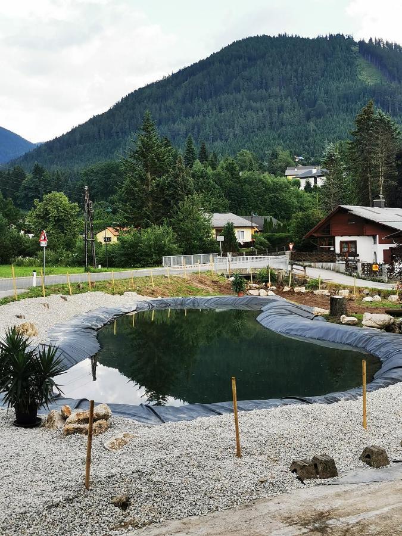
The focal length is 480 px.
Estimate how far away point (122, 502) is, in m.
6.766
